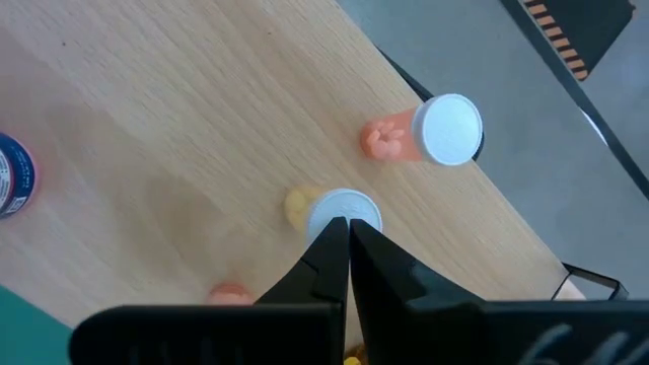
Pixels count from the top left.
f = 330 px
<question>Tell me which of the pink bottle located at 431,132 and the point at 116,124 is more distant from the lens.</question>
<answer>point at 116,124</answer>
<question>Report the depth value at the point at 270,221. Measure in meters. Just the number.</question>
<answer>0.162</answer>
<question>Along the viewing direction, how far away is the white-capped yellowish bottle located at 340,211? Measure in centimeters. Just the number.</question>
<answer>11.1</answer>
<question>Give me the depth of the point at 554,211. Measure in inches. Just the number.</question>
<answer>60.1</answer>
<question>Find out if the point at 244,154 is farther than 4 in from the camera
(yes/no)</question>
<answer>Yes</answer>
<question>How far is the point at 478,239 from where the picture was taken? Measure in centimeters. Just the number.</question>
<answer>19.8</answer>
